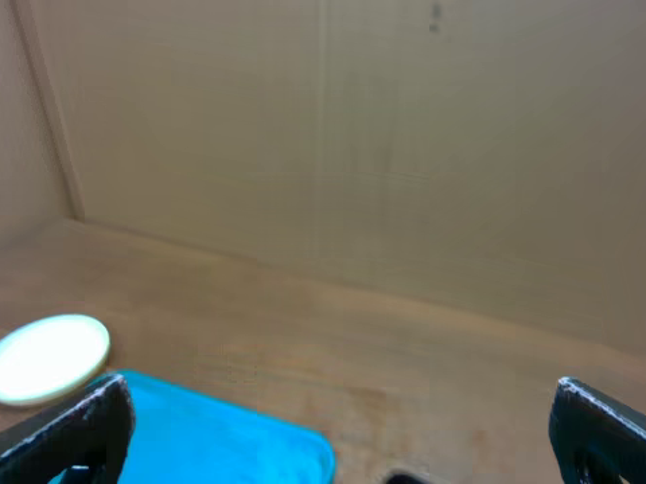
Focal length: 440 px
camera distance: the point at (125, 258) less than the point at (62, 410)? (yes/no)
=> No.
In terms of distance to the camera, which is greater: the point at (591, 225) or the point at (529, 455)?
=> The point at (591, 225).
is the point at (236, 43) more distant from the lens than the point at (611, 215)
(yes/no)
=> Yes.
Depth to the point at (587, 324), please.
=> 81.3 cm.
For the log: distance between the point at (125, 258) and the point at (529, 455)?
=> 92.3 cm.
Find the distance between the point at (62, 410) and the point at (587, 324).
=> 92.9 cm.
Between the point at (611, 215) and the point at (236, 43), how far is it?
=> 73.1 cm.
